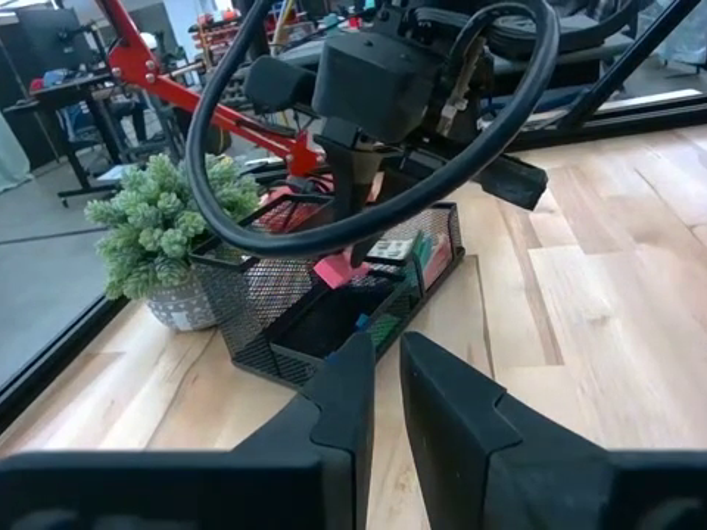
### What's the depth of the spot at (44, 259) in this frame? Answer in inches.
114.9 in

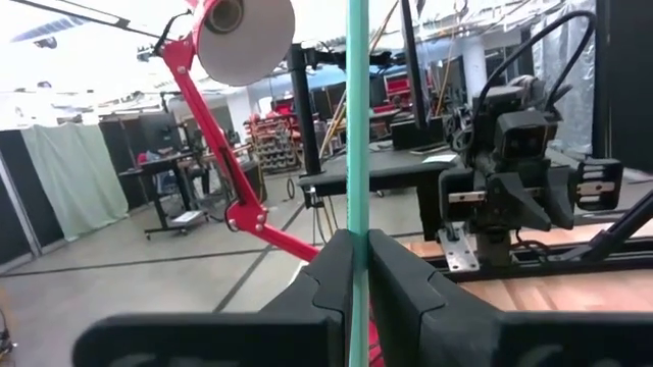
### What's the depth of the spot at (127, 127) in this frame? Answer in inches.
163.7 in

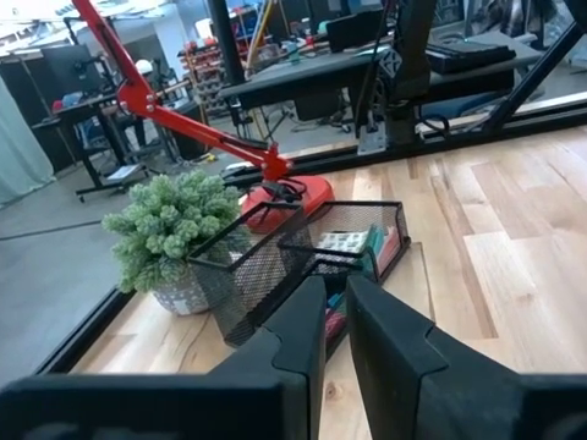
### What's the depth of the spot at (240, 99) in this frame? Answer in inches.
44.9 in

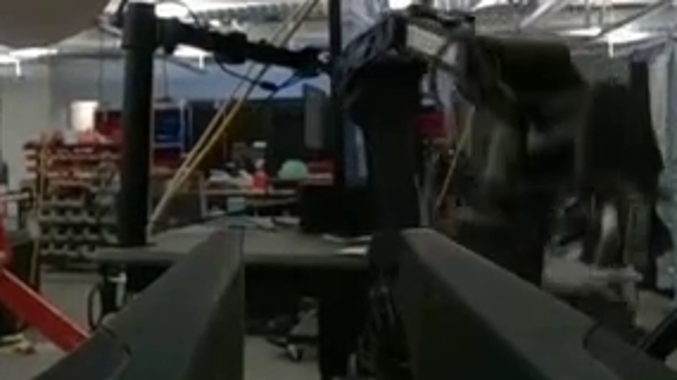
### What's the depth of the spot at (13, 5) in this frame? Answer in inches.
24.1 in

